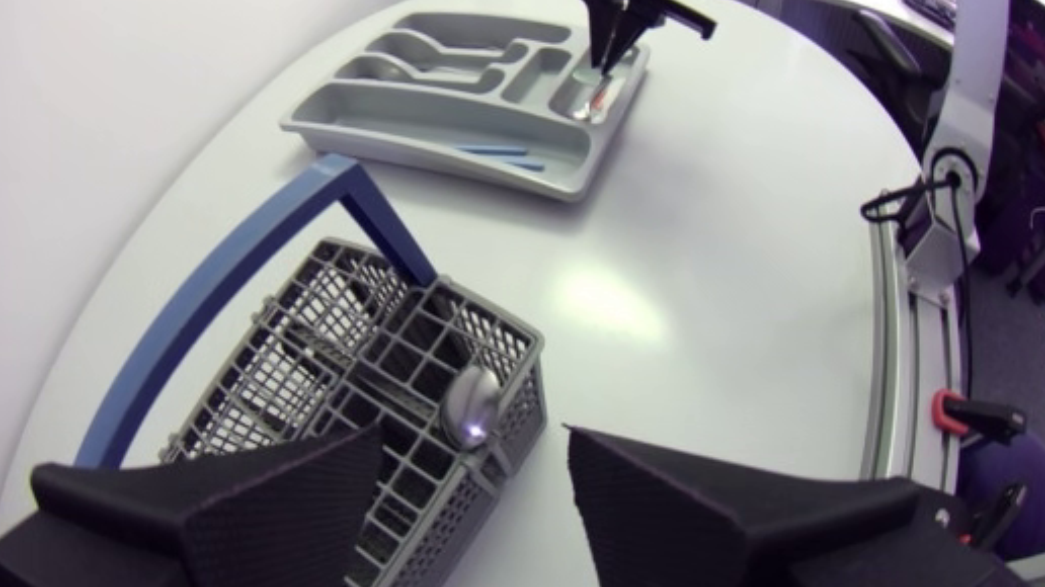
(1) need width of the metal spoon
Solution: 2.3 cm.
(2) Measure the metal spoon for me, longest side.
Solution: 3.5 cm.
(3) what depth is the metal spoon at
Solution: 17.7 cm.
